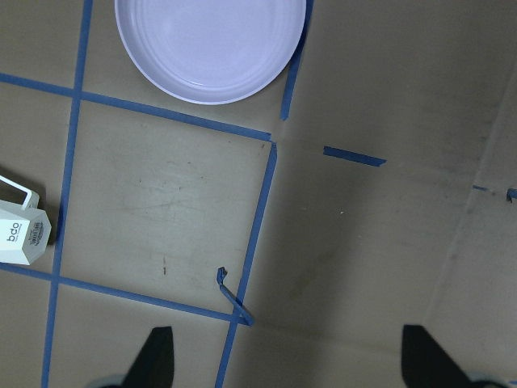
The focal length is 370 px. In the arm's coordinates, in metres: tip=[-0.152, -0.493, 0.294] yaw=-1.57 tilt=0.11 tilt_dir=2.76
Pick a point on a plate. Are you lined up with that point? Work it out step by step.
Plate: pixel (208, 52)
Going straight down, the gripper lands at: (280, 192)
Offset right in the image: about -0.081 m
Offset up in the image: about 0.161 m
Image right, in the arm's axes = (cos(yaw), sin(yaw)) = (cos(-1.57), sin(-1.57)) = (0.001, -1.000)
Image up, in the arm's axes = (-sin(yaw), cos(yaw)) = (1.000, 0.001)
Move = offset right * image right + offset up * image up = -0.081 * (0.001, -1.000) + 0.161 * (1.000, 0.001) = (0.161, 0.081) m
New position = tip + move = (-0.152, -0.493) + (0.161, 0.081) = (0.009, -0.412) m
Distance to move = sqrt(0.161^2 + 0.081^2) = 0.180 m
Lined up (within 0.02 m)? 0.180 >= 0.02, so no
